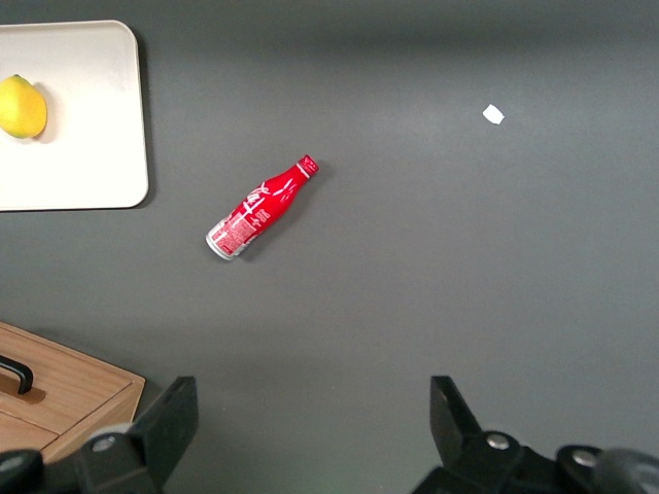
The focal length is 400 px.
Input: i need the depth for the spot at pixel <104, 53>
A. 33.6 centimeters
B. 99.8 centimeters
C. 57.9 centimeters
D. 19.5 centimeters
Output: C
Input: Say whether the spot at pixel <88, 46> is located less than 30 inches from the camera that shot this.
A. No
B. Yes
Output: B
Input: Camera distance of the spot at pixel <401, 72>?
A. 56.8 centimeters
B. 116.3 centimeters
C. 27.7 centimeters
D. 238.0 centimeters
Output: A
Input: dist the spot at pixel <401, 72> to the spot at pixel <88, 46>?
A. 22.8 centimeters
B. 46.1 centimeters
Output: B
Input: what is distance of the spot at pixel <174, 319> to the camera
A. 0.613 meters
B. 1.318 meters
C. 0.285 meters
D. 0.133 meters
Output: A
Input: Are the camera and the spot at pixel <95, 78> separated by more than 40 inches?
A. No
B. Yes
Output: A
